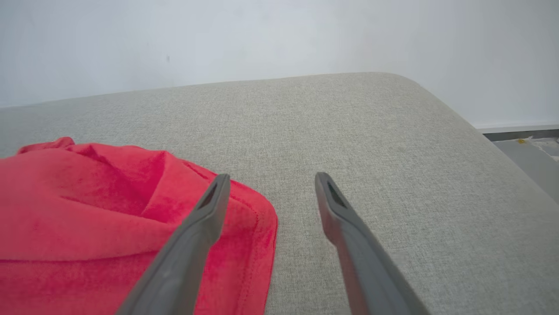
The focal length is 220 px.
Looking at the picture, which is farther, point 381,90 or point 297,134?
point 381,90

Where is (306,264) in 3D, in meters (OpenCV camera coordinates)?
(0.020, 0.074, 0.147)

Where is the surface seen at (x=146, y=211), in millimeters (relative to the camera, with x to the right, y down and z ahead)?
(-80, 34, 131)

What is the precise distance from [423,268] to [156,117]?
32.7 cm

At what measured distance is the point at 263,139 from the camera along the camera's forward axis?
0.785 feet

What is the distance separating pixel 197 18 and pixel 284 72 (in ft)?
0.756

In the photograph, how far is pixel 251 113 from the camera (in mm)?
283

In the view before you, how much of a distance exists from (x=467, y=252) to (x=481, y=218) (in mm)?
40

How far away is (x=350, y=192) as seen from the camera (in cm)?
18.6

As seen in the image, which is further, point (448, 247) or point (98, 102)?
point (98, 102)

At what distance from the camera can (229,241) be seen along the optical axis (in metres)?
0.144

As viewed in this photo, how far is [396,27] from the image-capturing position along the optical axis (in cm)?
49.8

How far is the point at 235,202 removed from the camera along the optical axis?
0.465ft

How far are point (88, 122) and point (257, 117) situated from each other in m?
0.237

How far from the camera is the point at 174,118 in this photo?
0.281 metres

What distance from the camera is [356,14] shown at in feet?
1.568

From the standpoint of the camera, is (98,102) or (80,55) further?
(80,55)
